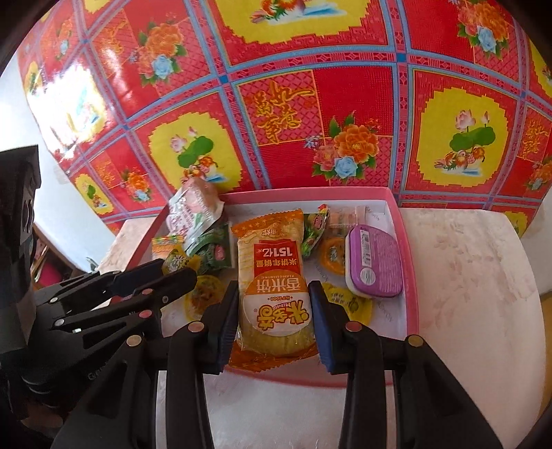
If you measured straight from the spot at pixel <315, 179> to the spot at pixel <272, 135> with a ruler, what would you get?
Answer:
~64 mm
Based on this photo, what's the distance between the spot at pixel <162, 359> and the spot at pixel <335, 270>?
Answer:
About 134 mm, straight-line.
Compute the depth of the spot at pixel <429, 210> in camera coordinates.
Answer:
Maybe 190 mm.
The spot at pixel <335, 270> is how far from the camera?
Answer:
The spot at pixel <335, 270> sits about 160 mm away.
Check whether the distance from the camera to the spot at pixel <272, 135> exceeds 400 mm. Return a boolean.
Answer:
false
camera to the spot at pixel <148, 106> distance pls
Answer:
Approximately 168 mm.
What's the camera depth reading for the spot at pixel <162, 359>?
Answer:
About 60 mm from the camera.
